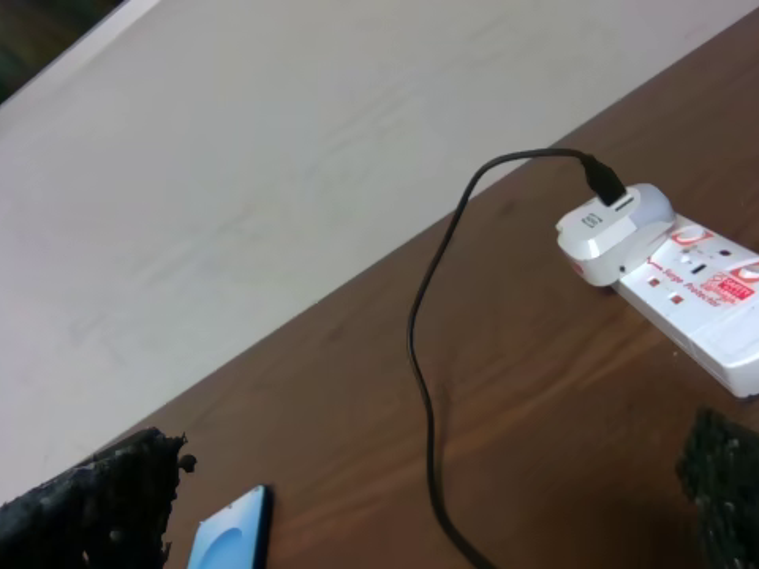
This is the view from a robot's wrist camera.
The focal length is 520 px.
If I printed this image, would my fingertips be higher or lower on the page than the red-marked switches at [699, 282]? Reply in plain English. The fingertips are lower in the image.
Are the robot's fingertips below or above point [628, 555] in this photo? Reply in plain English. In the photo, the robot's fingertips are above point [628, 555].
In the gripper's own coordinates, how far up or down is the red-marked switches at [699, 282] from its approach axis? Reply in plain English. It's 4.5 centimeters down.
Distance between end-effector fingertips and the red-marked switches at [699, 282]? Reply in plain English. About 24.4 centimeters straight-line.
